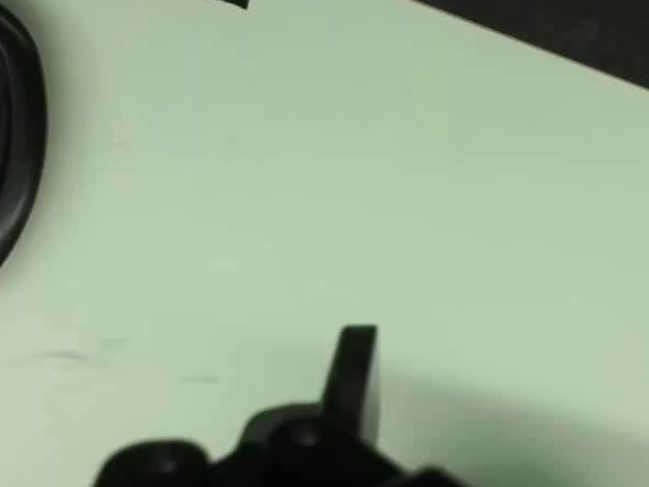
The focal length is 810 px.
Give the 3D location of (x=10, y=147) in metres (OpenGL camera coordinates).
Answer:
(-0.142, 0.044, -0.396)

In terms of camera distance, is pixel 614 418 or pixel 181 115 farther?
pixel 614 418

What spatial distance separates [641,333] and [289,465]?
0.405 metres

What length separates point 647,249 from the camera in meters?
0.454

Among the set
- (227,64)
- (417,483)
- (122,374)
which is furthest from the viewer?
(122,374)

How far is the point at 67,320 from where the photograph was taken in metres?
0.438

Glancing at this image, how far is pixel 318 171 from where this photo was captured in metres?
0.431

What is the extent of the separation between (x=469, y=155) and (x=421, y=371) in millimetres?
126

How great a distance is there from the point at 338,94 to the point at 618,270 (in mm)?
191

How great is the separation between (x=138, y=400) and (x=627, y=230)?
0.289 m

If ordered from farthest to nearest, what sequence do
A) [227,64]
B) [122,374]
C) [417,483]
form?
[122,374], [227,64], [417,483]

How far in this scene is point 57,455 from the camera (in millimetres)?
453

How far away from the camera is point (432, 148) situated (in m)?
0.433

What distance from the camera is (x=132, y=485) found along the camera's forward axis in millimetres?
107

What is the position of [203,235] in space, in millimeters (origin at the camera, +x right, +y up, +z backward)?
(-62, 4, -434)

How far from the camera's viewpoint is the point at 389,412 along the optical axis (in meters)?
0.463

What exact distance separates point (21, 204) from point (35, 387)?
10.4 cm

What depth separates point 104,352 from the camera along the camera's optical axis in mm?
443

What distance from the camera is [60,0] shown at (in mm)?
407

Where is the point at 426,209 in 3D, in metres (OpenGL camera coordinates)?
(0.056, 0.018, -0.440)

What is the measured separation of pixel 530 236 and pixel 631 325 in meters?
0.087

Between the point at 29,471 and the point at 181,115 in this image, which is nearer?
the point at 181,115

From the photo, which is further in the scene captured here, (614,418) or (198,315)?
(614,418)
